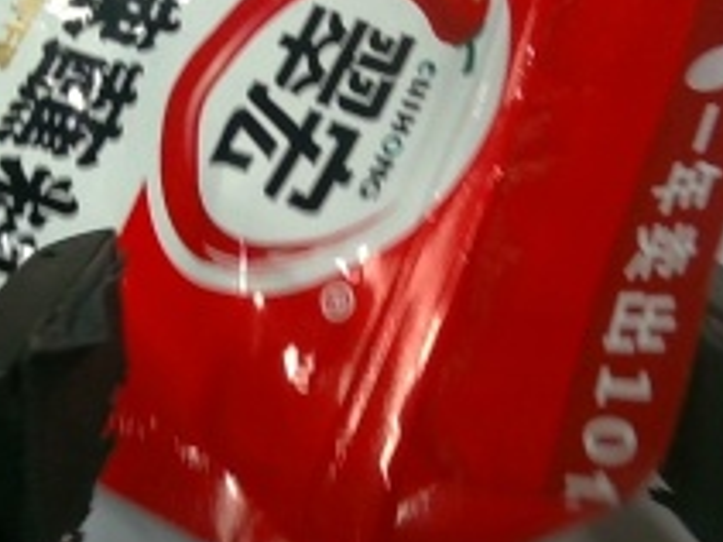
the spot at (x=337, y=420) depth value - 11.1 centimeters.
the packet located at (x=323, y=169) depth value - 13.0 centimeters.
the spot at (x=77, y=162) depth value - 14.0 centimeters.
